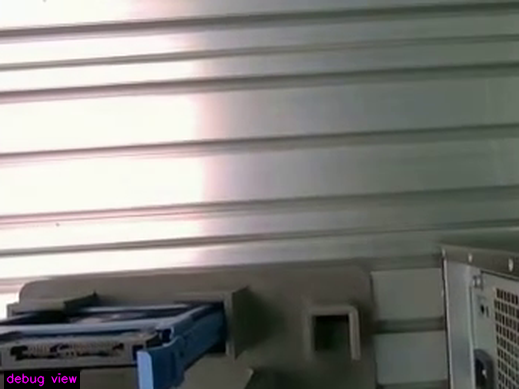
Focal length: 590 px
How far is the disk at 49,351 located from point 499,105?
28.8 centimeters

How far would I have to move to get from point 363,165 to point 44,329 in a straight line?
20.3 centimeters

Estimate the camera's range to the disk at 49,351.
22.5 centimeters

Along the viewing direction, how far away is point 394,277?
35.8 centimeters

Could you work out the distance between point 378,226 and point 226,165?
10.3 centimeters

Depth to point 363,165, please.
36.5 centimeters

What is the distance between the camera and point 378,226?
36.2 centimeters

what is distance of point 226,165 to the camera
37.7 centimeters

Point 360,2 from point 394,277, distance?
17.7 centimeters

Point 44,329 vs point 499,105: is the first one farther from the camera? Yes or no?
No

